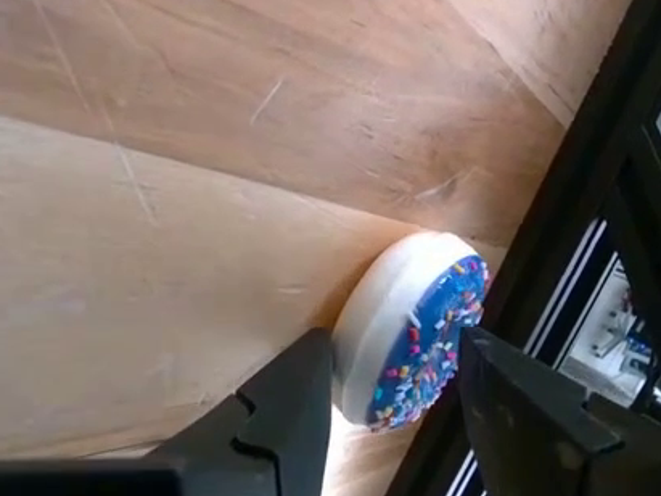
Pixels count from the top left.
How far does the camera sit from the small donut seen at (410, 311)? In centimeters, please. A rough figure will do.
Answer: 11 centimetres, roughly.
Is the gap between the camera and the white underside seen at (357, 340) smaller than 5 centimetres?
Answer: no
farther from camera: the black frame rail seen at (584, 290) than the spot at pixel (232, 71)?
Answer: yes
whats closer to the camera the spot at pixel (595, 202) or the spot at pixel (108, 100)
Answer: The closer one is the spot at pixel (108, 100).
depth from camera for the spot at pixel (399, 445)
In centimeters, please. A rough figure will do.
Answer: The depth is 18 centimetres.
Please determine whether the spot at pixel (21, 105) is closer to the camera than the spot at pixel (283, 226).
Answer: yes
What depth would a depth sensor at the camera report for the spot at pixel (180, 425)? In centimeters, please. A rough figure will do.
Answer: I'd estimate 10 centimetres.
